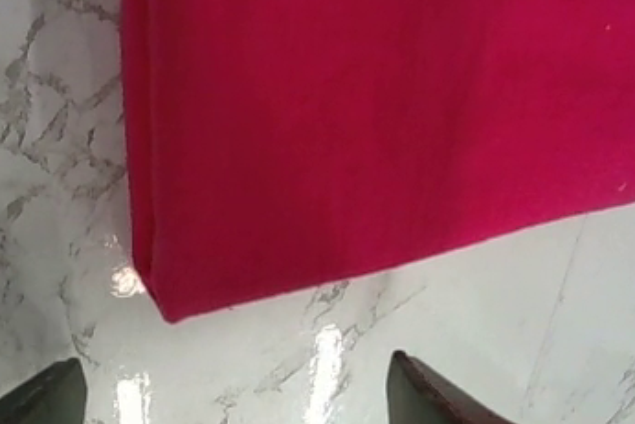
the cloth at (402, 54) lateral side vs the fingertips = right
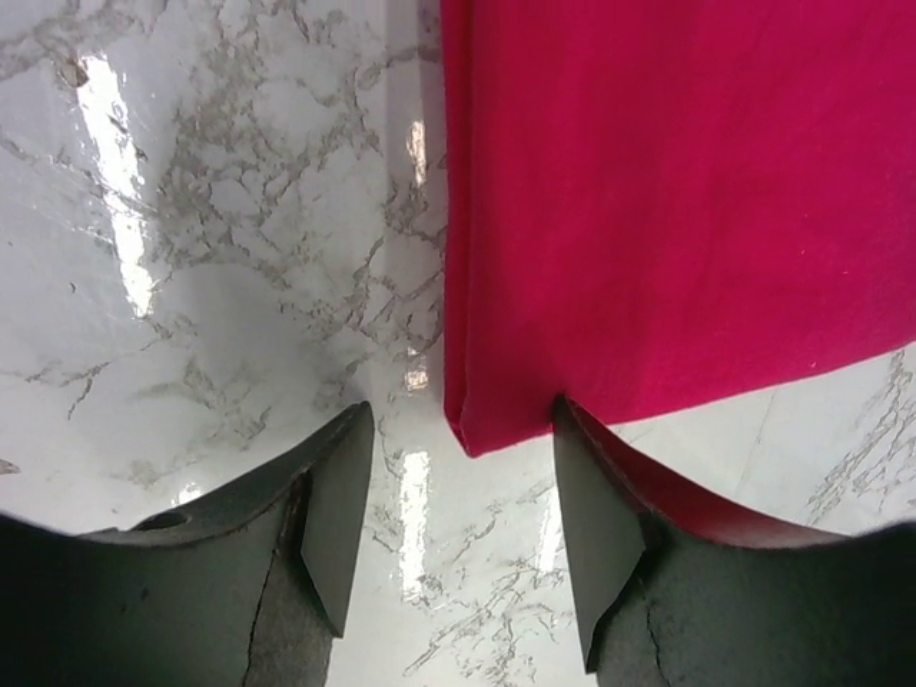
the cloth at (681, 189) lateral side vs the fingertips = right
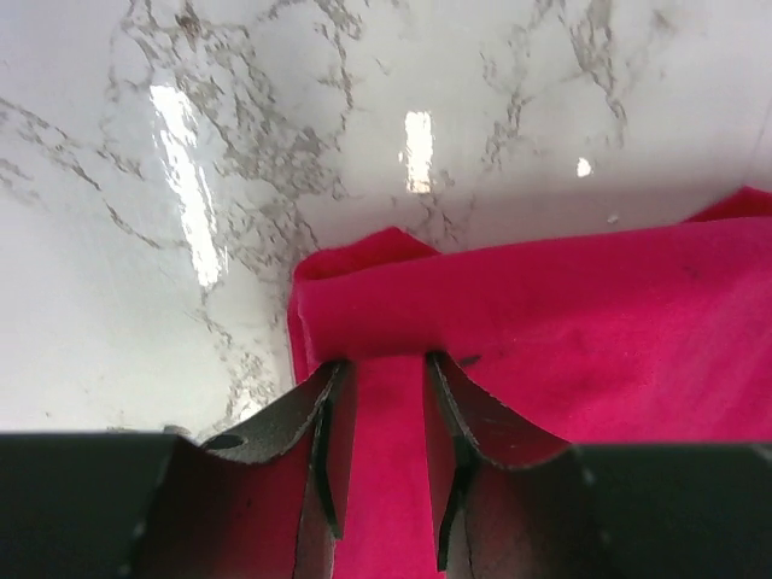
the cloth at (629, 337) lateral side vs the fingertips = right
